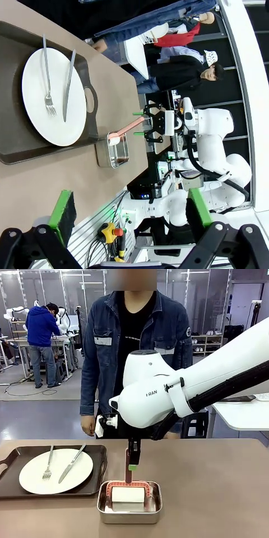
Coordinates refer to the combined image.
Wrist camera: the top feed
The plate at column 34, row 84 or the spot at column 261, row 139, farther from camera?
the spot at column 261, row 139

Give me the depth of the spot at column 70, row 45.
~23.5 inches

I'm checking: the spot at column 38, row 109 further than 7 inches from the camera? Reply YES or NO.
YES

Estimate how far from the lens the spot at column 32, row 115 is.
~15.5 inches

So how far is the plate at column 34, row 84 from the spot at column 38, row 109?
~2.3 inches

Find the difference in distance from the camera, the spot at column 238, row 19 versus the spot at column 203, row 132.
~123.5 inches

